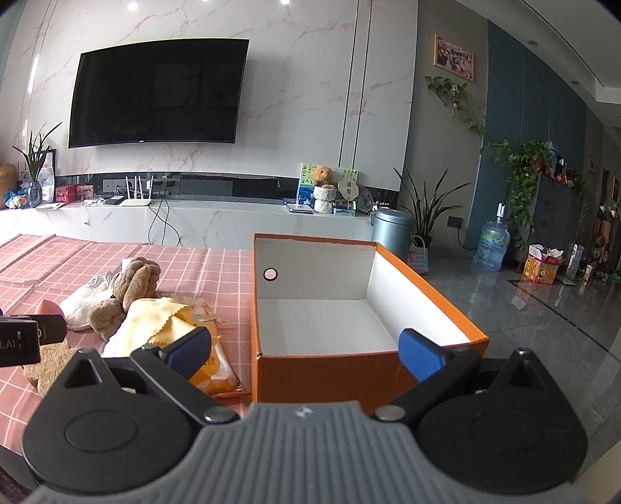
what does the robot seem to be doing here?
packing items into a box
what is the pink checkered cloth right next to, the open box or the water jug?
the open box
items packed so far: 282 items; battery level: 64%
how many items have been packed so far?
282 items have been packed so far.
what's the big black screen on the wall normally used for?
watching shows and videos
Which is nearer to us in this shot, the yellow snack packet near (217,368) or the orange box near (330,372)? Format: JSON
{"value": "orange box"}
